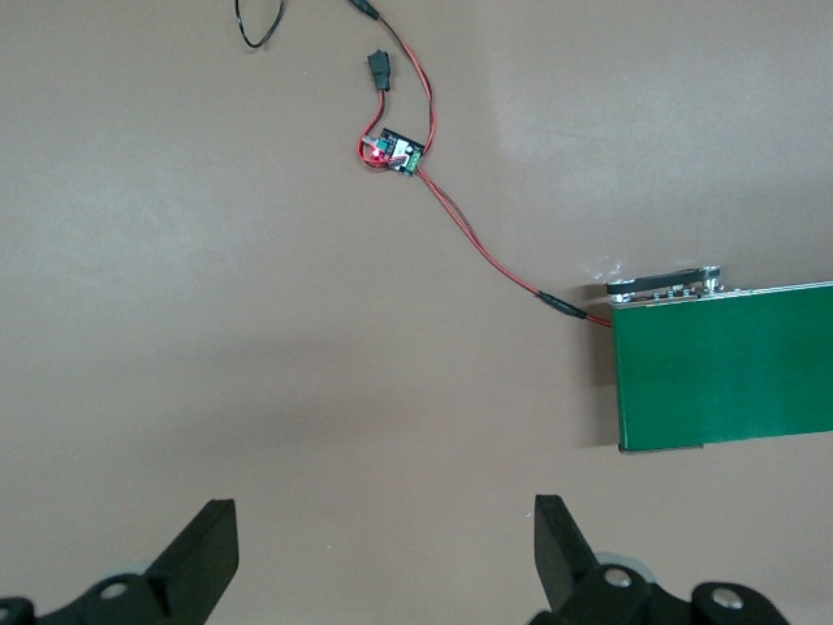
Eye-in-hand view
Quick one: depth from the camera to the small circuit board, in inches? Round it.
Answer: 21
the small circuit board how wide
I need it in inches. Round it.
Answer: 2
